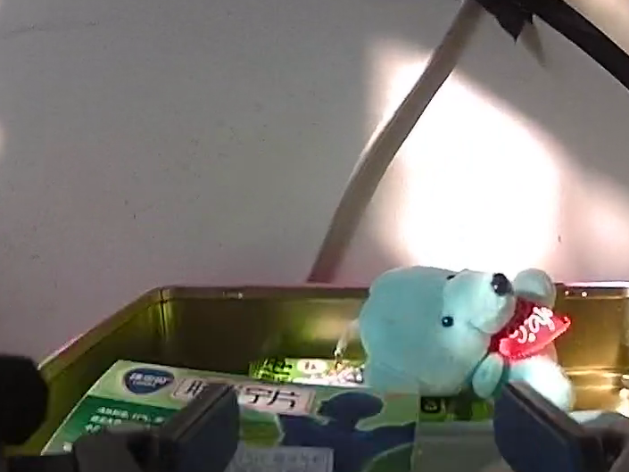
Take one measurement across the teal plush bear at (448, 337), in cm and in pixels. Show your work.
Real size ≈ 10.0 cm
Edges: (358, 336), (554, 339)
Size in pixels = √((554 − 358)² + (339 − 336)²) = 196 px
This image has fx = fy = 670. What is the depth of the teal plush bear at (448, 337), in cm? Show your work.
Depth = focal length × real size / size in pixels = 670 × 10.0 / 196 = 34.2 cm
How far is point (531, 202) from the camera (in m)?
0.422
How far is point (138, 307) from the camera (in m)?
0.365
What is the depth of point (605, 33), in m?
0.398
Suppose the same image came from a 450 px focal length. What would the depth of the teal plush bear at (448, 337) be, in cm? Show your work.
Depth = focal length × real size / size in pixels = 450 × 10.0 / 196 = 23.0 cm
